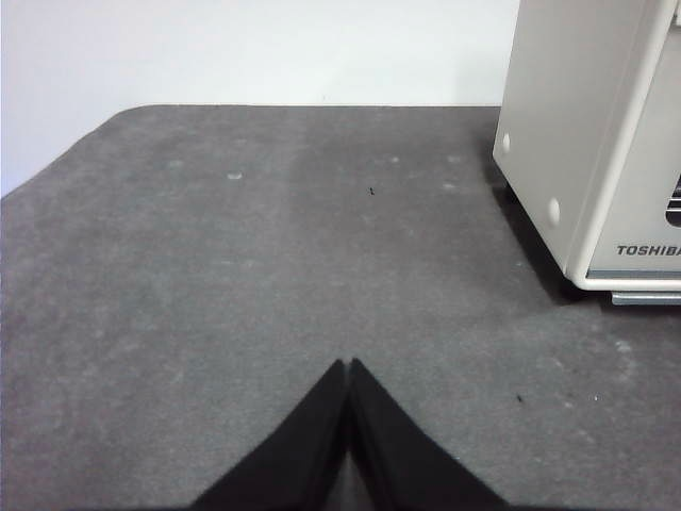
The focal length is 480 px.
As the crow flies, the oven at (563, 137) to the surface at (275, 184) is eleven inches.
The surface at (336, 229) has a depth from the camera of sixteen inches.
In camera coordinates, the oven at (563, 137) has a depth of twelve inches.
Depth-wise, of the surface at (275, 184) and the surface at (646, 329), the nearer is the surface at (646, 329).
The distance from the camera to the surface at (565, 311) comes out to thirteen inches.
Looking through the camera, the surface at (414, 484) is about three inches away.
